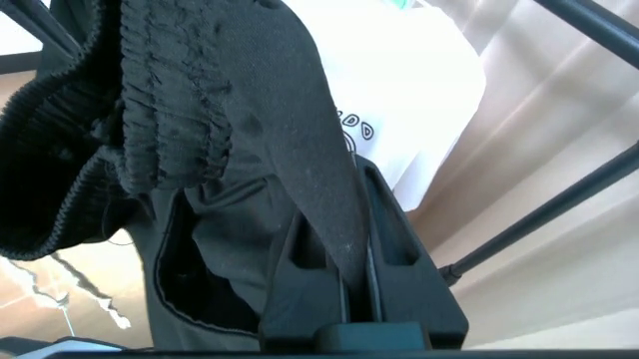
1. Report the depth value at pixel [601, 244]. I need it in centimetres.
52.5 centimeters
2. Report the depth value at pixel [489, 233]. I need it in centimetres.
68.5 centimeters
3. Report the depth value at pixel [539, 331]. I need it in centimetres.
70.3 centimeters
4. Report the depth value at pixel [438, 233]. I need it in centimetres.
79.8 centimeters
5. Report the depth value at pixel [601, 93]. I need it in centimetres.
43.6 centimeters
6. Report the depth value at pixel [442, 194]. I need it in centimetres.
72.9 centimeters
